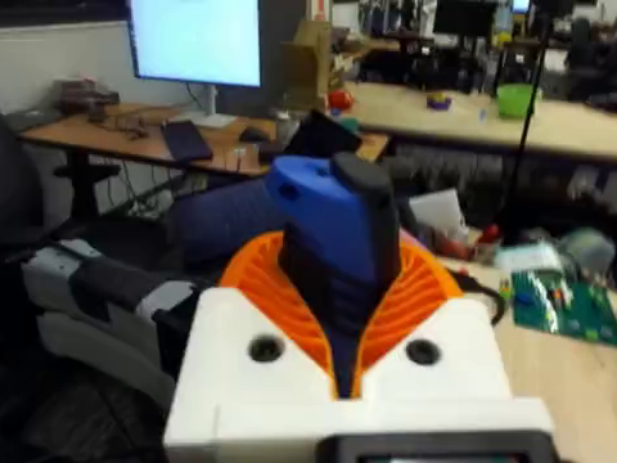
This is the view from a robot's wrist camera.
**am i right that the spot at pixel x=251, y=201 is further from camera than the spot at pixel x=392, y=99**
no

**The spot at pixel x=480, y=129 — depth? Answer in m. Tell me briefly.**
The depth is 2.11 m.

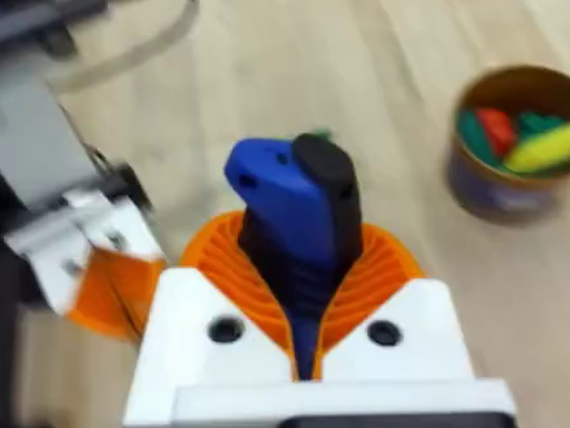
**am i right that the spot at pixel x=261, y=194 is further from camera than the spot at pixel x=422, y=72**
no

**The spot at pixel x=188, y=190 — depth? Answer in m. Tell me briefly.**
The depth is 0.56 m.

